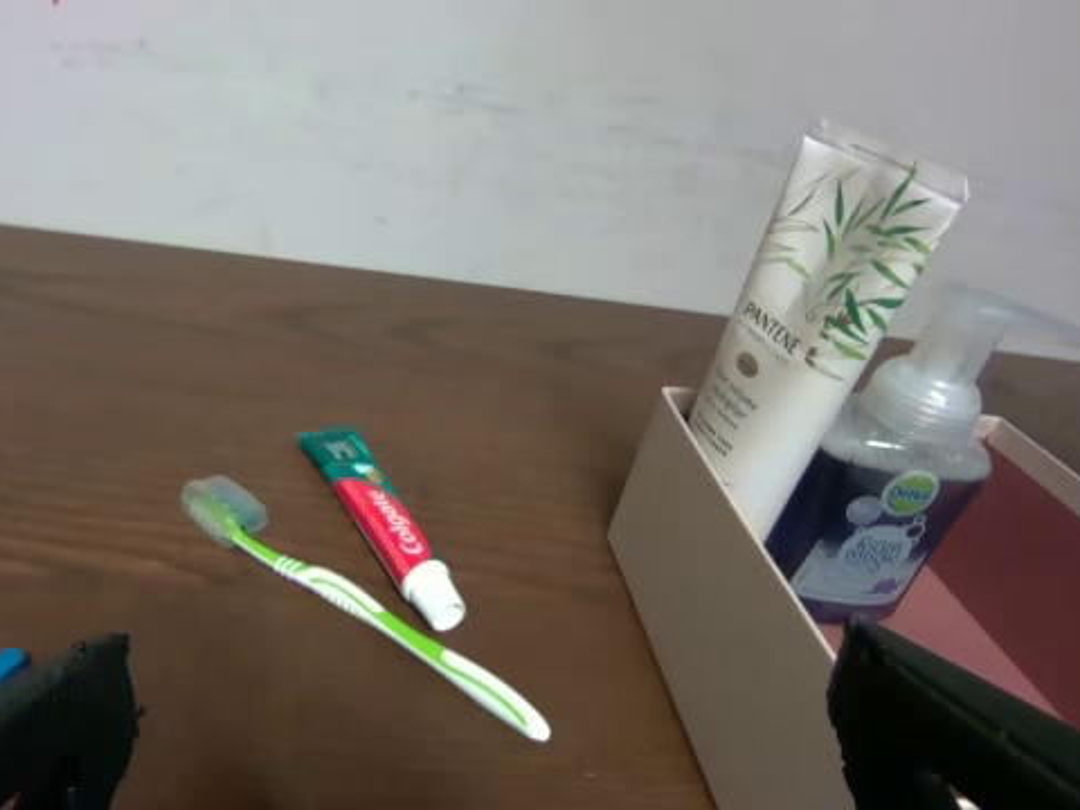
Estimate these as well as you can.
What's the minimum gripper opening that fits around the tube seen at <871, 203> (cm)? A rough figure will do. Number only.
5
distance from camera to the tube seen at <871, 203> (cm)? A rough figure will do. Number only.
24
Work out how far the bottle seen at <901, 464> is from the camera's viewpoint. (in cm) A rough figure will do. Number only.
30
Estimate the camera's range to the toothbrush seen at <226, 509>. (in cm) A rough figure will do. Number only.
33
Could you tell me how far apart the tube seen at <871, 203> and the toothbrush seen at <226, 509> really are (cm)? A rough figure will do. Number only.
28
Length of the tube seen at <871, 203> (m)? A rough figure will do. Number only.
0.13
